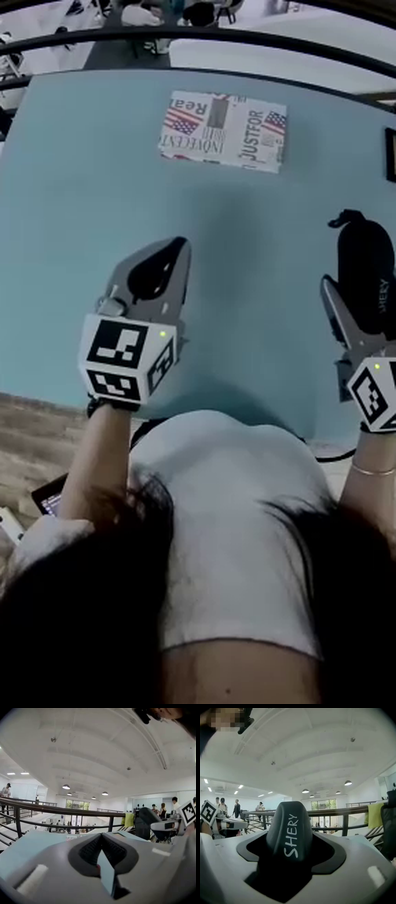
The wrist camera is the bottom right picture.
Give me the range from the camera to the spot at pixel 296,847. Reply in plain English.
Close to 0.06 meters.
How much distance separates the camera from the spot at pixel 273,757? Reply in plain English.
Somewhere near 2.10 meters.
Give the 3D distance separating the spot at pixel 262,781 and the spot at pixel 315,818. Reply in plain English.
Close to 6.83 meters.
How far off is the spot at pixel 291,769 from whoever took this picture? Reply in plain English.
About 3.41 meters from the camera.
